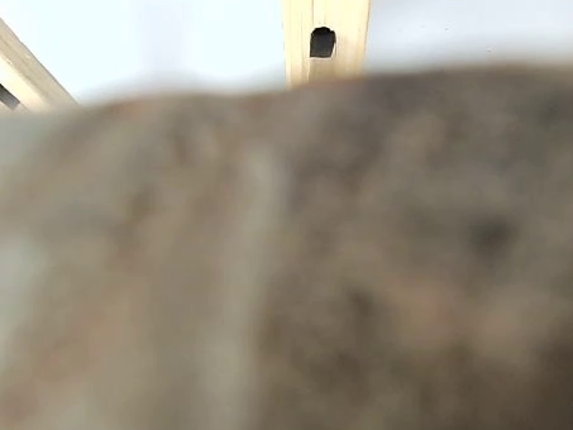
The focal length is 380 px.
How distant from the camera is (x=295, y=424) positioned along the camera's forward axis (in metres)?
0.069

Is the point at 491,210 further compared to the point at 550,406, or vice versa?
the point at 491,210

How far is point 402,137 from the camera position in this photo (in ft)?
0.239

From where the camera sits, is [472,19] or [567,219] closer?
[567,219]

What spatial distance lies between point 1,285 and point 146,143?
0.056 metres

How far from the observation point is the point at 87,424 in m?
0.073

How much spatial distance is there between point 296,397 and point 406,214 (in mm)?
42

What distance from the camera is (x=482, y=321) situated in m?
0.062

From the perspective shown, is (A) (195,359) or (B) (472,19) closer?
(A) (195,359)

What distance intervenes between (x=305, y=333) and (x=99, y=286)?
45 mm

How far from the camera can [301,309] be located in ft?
0.269

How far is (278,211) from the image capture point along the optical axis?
0.283 ft

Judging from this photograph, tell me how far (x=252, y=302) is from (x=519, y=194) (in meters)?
0.060

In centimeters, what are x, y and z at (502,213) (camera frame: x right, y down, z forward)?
(4.4, 0.0, 7.7)

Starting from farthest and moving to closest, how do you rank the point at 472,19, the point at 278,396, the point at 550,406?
the point at 472,19 → the point at 278,396 → the point at 550,406

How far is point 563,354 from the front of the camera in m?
0.048

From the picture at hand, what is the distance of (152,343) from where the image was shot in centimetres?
7.7

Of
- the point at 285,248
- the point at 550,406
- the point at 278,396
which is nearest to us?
the point at 550,406

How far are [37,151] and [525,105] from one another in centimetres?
9.8

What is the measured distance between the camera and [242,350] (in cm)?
7.9

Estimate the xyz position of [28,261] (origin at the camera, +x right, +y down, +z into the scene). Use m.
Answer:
(-0.061, 0.011, 0.093)

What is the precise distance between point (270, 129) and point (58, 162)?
1.85 inches

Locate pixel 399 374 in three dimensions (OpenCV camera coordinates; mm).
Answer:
(18, 26, 61)
